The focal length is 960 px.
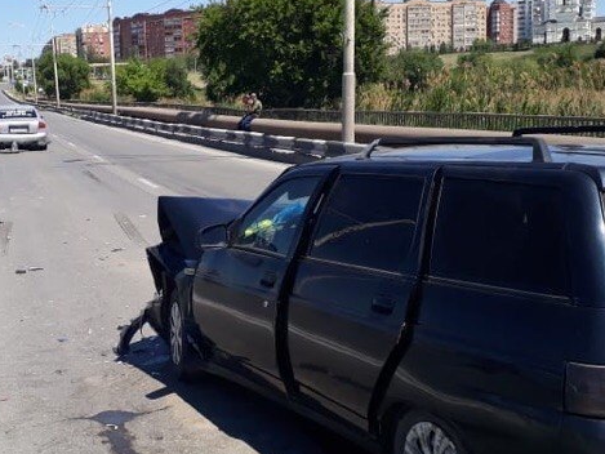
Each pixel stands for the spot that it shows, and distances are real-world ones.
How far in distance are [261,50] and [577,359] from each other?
37865 mm

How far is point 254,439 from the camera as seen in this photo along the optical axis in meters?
5.24

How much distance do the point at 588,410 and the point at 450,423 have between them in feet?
1.97

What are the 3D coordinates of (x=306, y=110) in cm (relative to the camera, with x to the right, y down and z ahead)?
(12, -428, 3519)

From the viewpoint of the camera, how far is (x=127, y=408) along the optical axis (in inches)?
227

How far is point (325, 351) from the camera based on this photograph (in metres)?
4.44

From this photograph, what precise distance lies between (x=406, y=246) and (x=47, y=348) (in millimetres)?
3928

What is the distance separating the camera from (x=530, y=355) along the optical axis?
3425mm

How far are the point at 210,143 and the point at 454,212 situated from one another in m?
31.9

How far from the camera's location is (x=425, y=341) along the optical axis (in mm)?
3839

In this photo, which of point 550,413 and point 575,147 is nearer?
point 550,413

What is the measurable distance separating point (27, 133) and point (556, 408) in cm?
3093

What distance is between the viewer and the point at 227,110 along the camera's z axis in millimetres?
42166

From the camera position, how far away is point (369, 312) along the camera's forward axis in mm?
4156

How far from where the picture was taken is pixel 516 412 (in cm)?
346

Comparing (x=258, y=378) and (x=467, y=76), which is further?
(x=467, y=76)

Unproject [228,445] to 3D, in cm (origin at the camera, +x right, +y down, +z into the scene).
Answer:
(-40, 117, 514)

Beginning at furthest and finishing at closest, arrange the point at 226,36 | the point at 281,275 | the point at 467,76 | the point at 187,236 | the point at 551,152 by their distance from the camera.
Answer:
the point at 226,36
the point at 467,76
the point at 187,236
the point at 281,275
the point at 551,152

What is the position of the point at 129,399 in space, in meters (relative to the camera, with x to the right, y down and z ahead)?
(-1.08, 1.08, 5.94)

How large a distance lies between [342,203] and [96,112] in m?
66.3

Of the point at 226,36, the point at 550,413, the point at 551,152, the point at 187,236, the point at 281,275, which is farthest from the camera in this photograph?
the point at 226,36

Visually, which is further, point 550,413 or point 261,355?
point 261,355

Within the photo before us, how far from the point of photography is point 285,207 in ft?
16.9
